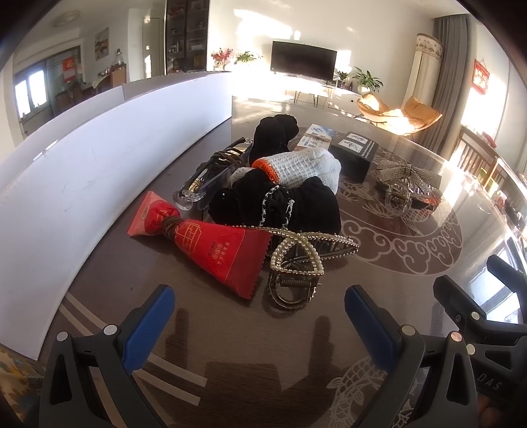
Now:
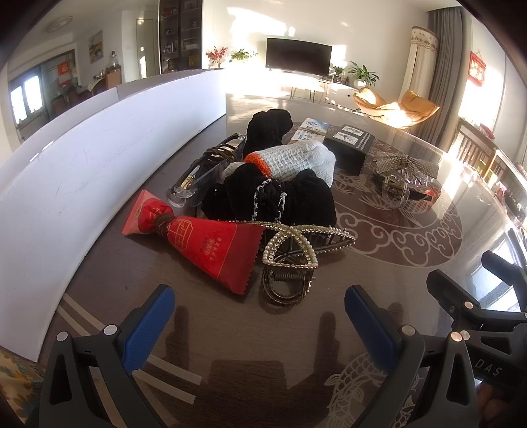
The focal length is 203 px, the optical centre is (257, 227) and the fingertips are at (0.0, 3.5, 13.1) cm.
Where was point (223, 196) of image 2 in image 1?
[231, 201]
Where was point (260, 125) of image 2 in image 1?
[267, 131]
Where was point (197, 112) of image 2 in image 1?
[204, 115]
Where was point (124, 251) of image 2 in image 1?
[129, 252]
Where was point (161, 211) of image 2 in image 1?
[168, 213]
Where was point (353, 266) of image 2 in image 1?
[355, 273]
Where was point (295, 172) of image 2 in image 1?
[302, 179]
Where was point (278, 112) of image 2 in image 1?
[285, 117]
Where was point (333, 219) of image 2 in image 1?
[338, 226]
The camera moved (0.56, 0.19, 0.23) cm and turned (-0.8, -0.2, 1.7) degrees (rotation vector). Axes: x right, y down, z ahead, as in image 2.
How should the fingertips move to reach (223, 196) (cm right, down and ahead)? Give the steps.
Same point in image 1: (231, 201)
Lens distortion: small
With the camera's turn undone = (231, 201) rotated by (0.8, 0.2, -1.7) degrees = (231, 199)
Disparity in x = 231 - 223 = 8 px, too small to triangulate
Depth ≈ 14.3 cm
Right of the camera = (x - centre x) · depth / focal length = (223 - 257) · 14.3 / 203 = -2.4 cm
Down from the camera = (y - centre y) · depth / focal length = (196 - 227) · 14.3 / 203 = -2.2 cm
From the fingertips = (right, down, depth) - fingertips = (-2.4, -2.2, 14.3) - (0.0, 3.5, 13.1) = (-2.4, -5.7, 1.2) cm
If I closed now, would that point be between the fingertips? no
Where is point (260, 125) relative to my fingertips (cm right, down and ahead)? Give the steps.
Same point in image 1: (267, 131)
Lens distortion: small
With the camera's turn undone = (267, 131) rotated by (0.8, 0.2, -1.7) degrees = (265, 127)
Disparity in x = 265 - 260 = 5 px, too small to triangulate
Depth ≈ 18.6 cm
Right of the camera ≈ 0.3 cm
Down from the camera ≈ -10.3 cm
From the fingertips = (right, down, depth) - fingertips = (0.3, -10.3, 18.6) - (0.0, 3.5, 13.1) = (0.3, -13.8, 5.5) cm
If I closed now, would that point be between the fingertips? no
